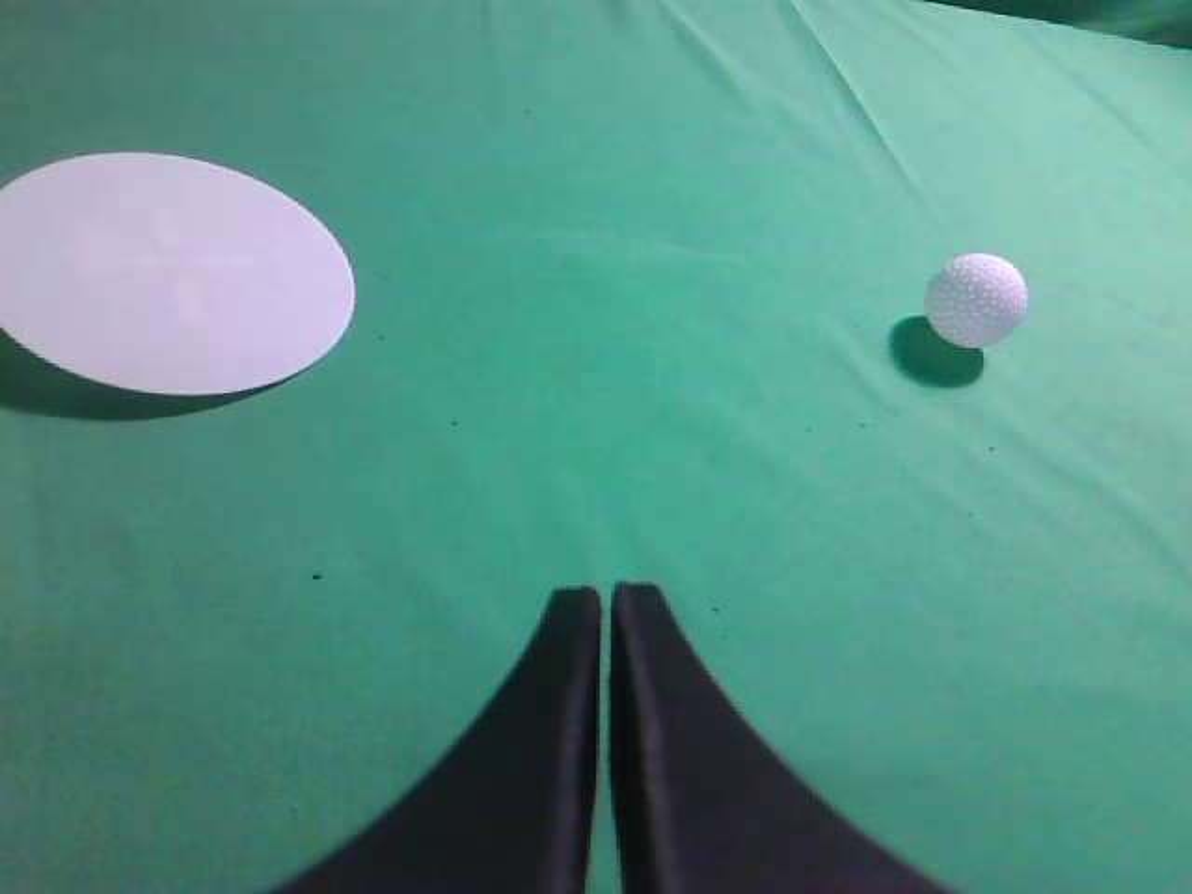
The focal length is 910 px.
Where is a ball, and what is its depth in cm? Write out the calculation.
Position in the image: (978, 293)
Edges: (944, 268), (1008, 332)
Size in the image = √((1008 - 944)² + (332 - 268)²) = 91 px
True size ≈ 3.7 cm
Depth = focal length · true size / size in the image = 910 · 3.7 / 91 = 37.0 cm
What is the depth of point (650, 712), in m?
0.086
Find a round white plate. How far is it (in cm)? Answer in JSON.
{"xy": [162, 274], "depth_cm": 30.7}
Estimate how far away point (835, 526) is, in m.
0.311
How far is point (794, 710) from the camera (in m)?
0.259
